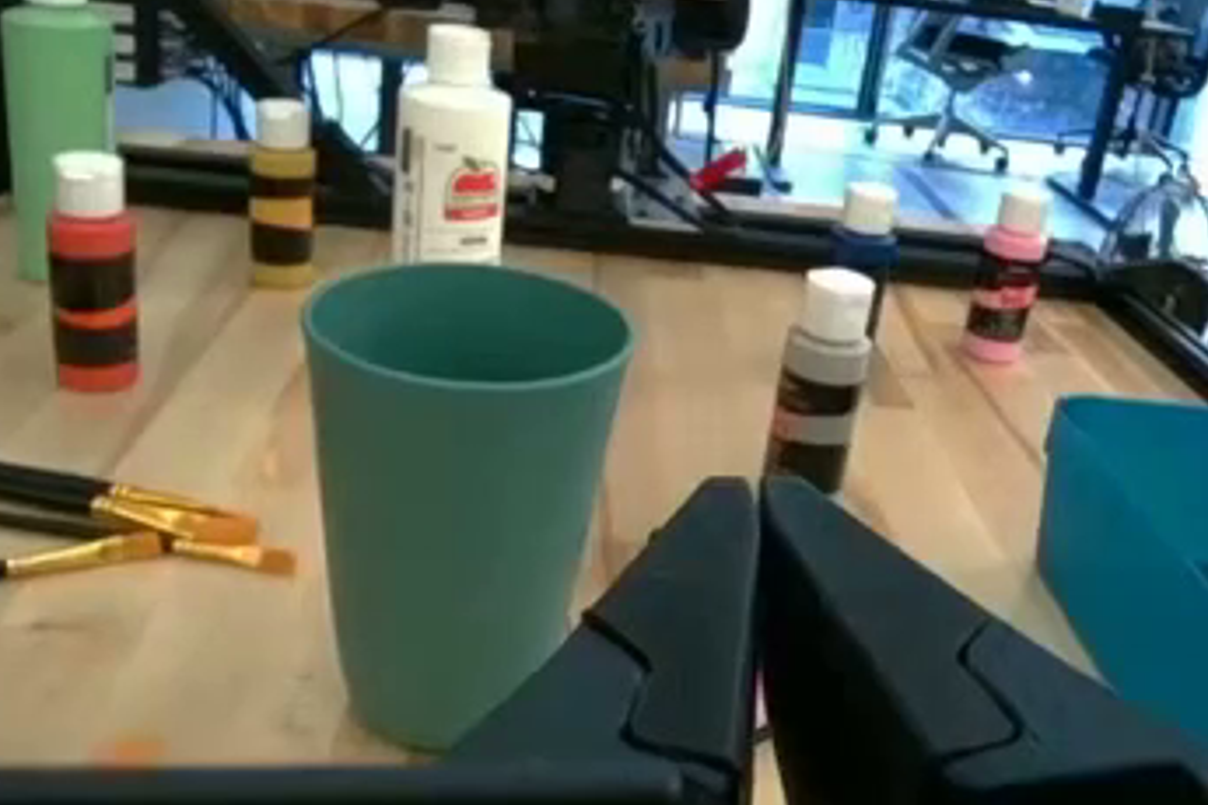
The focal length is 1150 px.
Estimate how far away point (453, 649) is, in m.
0.29
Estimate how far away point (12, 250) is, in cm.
62.5
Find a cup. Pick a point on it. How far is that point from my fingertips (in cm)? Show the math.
Where the fingertips would meet: at (779, 540), depth ≈ 10.9 cm
Cup: at (470, 355), depth ≈ 32.2 cm
Ahead = object depth − fingertip depth = 32.2 − 10.9 = 21.3 cm
Right of the fingertips ≈ -6.6 cm
Down from the fingertips ≈ -1.6 cm
Distance = √(ahead² + right² + down²) = √(21.3² + (-6.6)² + (-1.6)²) = 22.4 cm
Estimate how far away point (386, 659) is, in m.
0.29
